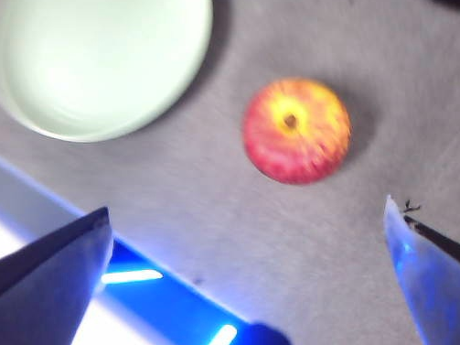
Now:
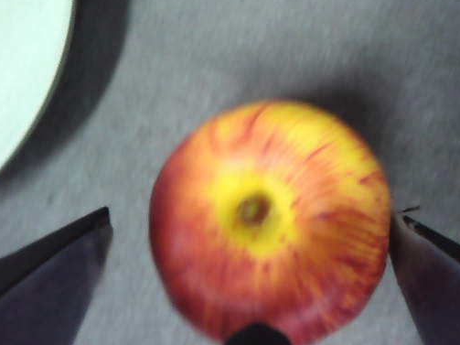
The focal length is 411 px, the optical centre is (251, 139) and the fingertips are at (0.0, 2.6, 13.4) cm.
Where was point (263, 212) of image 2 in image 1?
[294, 121]
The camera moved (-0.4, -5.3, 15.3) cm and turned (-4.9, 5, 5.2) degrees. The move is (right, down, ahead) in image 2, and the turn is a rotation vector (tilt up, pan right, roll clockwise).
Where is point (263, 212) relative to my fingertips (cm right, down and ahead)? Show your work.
Match in image 1: (294, 121)
Lens distortion: small
Without the rotation = (294, 121) rotated by (4.9, -5, -5.2) degrees = (255, 84)
Shift in y = 84 − 212 = -128 px
Pixels from centre = 84 − 139 = -55 px
Depth = (focal length × move down − pixels from centre × move ahead) ÷ shift = (411 × (-5.3) − (-55) × 15.3) ÷ (-128) = (-2178.3 − (-841.5)) ÷ (-128) = -1336.8 ÷ (-128) = 10.4 cm
Right of the camera = (x − centre x) × depth ÷ focal length = (263 − 251) × 10.4 ÷ 411 = 0.3 cm
Down from the camera = (y − centre y) × depth ÷ focal length = (212 − 139) × 10.4 ÷ 411 = 1.8 cm
From the fingertips = (right, down, depth) − fingertips = (0.3, 1.8, 10.4) − (0.0, 2.6, 13.4) = (0.3, -0.8, -3.0) cm
Between the fingers? maybe
